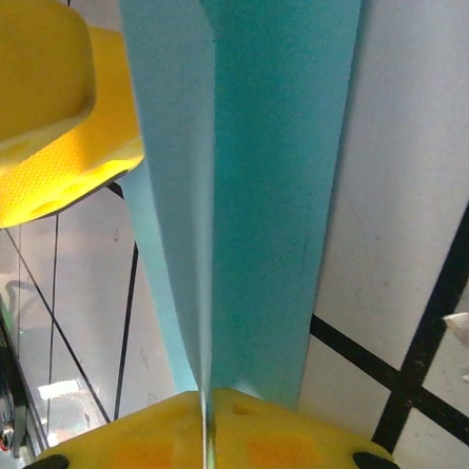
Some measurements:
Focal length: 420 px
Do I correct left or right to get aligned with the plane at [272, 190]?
right
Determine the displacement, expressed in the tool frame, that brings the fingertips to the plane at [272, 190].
0.013 m right, 0.047 m up, 0.013 m forward
